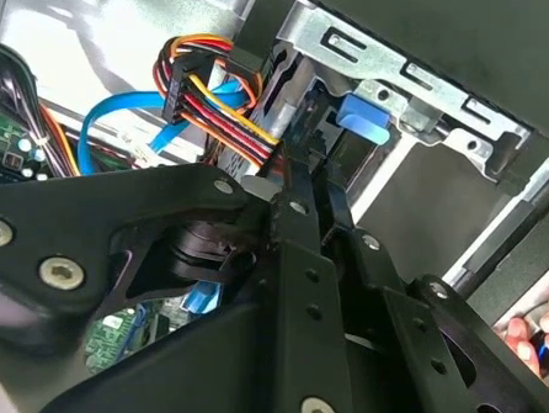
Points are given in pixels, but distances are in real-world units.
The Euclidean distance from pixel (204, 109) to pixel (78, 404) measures 11.1 cm.
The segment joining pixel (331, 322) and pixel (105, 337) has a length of 34.8 cm.
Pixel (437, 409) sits 7.6 cm from the camera.
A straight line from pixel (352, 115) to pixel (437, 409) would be 9.3 cm long.
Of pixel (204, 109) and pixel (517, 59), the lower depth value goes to pixel (517, 59).
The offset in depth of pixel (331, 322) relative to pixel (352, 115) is -6.3 cm.
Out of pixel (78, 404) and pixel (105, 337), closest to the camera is pixel (78, 404).
